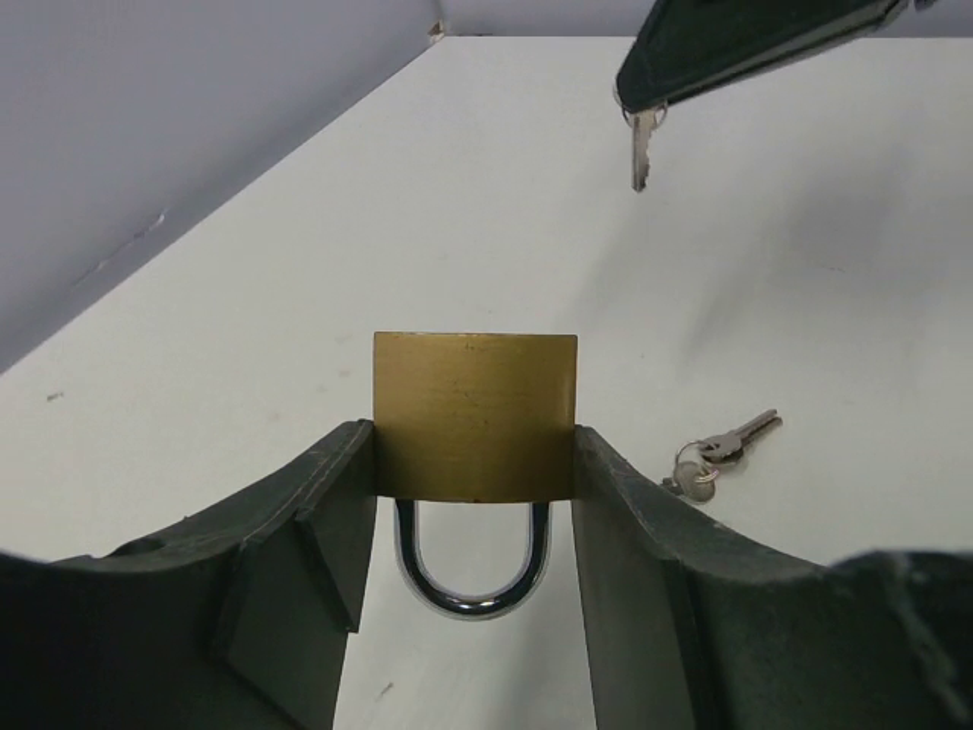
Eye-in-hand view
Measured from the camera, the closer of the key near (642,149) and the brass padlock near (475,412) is the brass padlock.
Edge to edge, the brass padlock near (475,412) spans 4.5cm.
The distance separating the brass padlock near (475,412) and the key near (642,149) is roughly 13.6cm.
